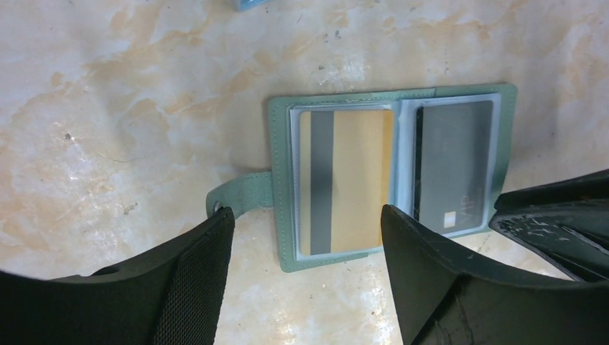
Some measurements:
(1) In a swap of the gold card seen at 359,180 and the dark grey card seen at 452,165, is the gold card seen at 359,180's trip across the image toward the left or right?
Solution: Right.
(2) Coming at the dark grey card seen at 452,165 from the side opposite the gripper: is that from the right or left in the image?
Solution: Right.
